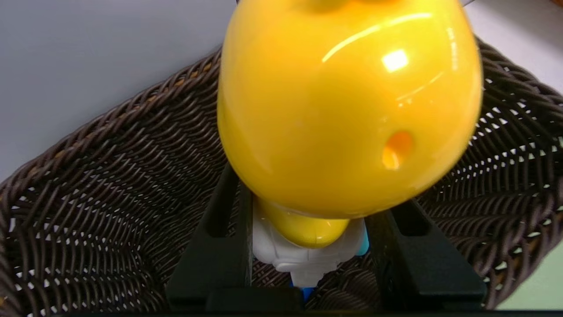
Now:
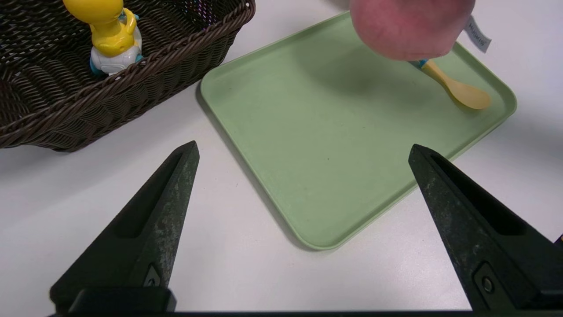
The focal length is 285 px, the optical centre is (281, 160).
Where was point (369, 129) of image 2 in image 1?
out of view
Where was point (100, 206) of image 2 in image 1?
out of view
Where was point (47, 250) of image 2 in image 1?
out of view
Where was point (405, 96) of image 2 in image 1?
out of view
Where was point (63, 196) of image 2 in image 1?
out of view
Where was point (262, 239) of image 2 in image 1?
out of view
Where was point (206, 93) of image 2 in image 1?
hidden
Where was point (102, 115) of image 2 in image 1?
out of view
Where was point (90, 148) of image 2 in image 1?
out of view
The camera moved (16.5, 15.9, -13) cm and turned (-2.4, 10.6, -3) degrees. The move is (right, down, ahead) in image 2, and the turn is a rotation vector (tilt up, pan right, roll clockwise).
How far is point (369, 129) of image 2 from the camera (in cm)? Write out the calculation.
Match in image 1: out of view, so can't triangulate
Depth ~ 36.8 cm
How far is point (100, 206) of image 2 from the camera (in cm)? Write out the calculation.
Match in image 1: out of view, so can't triangulate
Depth ~ 30.3 cm
